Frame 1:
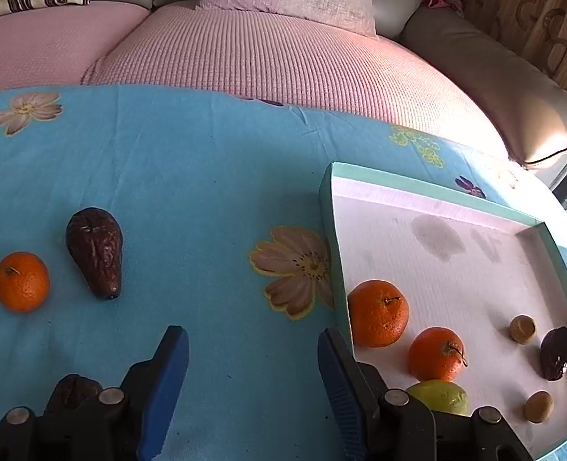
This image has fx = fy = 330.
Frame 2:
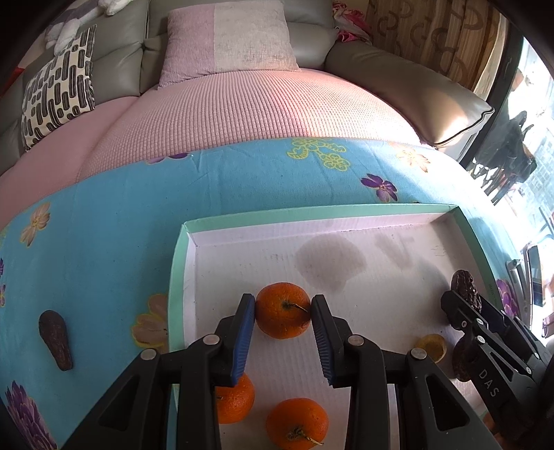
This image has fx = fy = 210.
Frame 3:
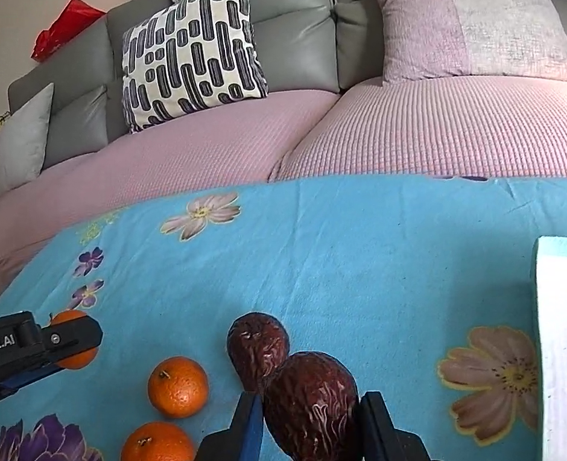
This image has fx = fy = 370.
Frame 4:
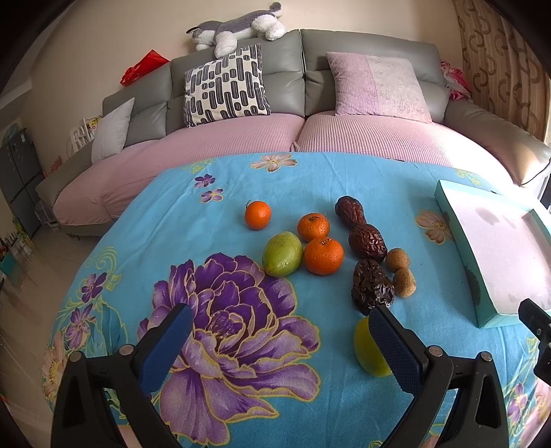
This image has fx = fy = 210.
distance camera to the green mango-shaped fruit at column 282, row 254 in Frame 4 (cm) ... 19.4
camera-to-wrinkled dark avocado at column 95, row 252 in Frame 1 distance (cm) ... 15.8
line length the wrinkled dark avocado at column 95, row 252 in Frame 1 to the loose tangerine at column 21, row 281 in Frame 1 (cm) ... 4.7
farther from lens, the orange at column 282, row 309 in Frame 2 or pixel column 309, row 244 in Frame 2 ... pixel column 309, row 244 in Frame 2
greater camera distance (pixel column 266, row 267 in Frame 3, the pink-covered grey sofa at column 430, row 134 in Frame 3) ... pink-covered grey sofa at column 430, row 134 in Frame 3
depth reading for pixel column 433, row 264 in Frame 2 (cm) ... 17.6
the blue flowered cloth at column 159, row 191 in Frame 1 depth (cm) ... 22.3
